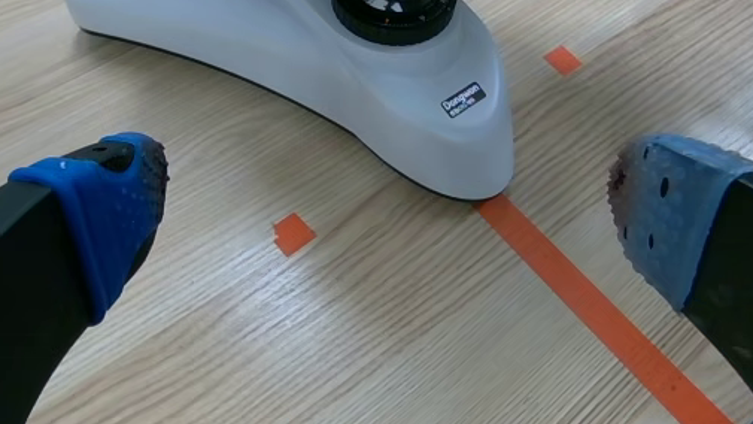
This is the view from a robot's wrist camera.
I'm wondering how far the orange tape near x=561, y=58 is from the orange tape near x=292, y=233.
Roughly 214 millimetres in a straight line.
